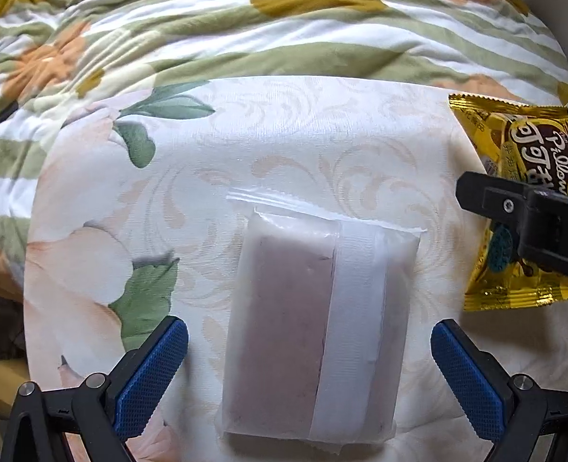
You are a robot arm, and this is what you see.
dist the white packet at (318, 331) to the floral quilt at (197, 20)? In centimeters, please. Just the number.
52.7
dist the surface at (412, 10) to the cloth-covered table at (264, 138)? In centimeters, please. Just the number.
54.8
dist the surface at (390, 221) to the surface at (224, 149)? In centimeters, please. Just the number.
8.9
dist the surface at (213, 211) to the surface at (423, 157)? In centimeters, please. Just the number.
11.3
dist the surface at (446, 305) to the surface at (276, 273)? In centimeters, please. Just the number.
8.9
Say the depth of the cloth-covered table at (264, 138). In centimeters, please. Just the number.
14.2
